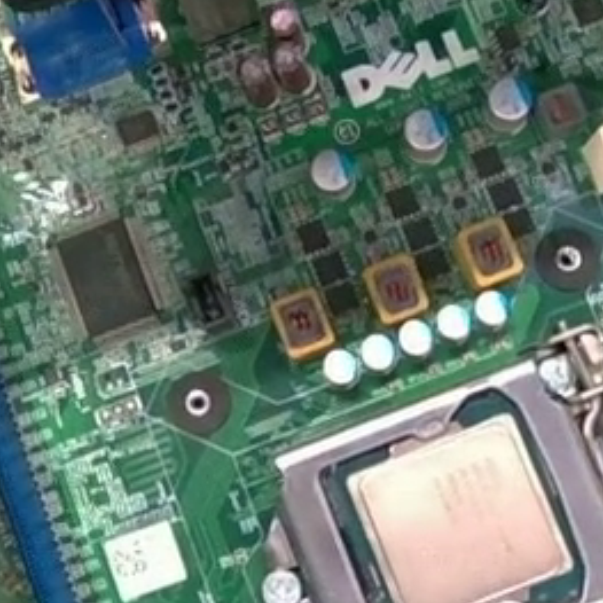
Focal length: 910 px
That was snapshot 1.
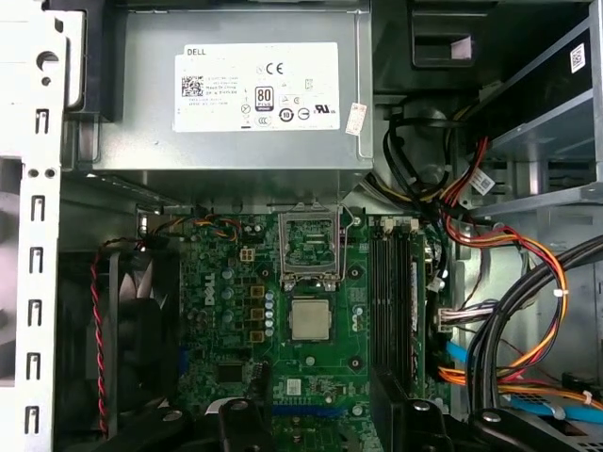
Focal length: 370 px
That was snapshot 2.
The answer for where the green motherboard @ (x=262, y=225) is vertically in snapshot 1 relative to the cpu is up.
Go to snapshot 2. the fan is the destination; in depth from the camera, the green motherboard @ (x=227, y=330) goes closer
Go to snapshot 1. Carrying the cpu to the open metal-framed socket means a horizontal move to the left in the frame.
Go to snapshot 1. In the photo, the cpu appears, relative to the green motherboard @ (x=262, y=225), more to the right.
